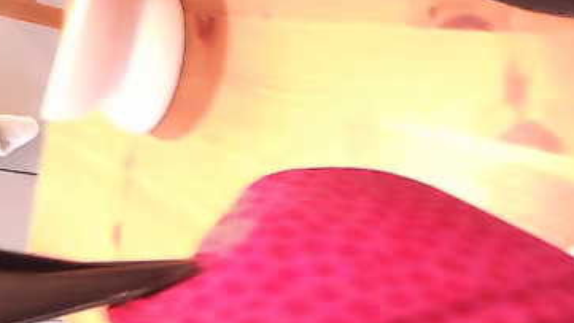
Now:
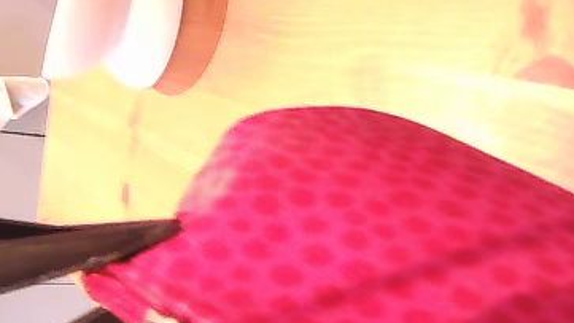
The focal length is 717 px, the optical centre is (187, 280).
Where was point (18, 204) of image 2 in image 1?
[3, 238]
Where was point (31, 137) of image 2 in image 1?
[16, 174]
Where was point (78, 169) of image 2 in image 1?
[71, 208]
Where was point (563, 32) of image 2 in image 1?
[542, 100]
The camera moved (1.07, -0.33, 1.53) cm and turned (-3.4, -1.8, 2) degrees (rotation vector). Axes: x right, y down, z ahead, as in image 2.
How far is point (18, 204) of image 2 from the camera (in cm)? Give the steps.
Match in image 1: (3, 238)
Lens distortion: small
With the camera's turn undone = (3, 238) rotated by (3.4, 1.8, -2) degrees = (24, 202)
Parallax in x = 24 - 18 = 6 px, too small to triangulate
Depth by eye ~ 231.8 cm
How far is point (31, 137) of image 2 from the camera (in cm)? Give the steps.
Match in image 1: (16, 174)
Lens distortion: small
With the camera's turn undone = (16, 174) rotated by (3.4, 1.8, -2) degrees = (34, 137)
Parallax in x = 34 - 31 = 3 px, too small to triangulate
Depth by eye ~ 226.6 cm
